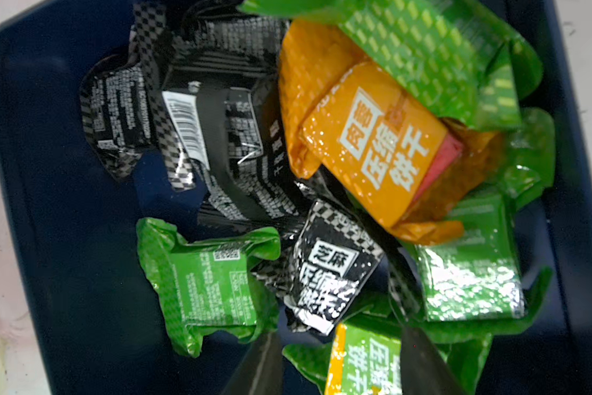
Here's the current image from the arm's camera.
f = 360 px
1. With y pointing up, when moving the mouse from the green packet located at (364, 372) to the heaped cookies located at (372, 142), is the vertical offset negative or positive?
positive
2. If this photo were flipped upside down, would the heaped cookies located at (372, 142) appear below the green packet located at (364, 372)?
yes
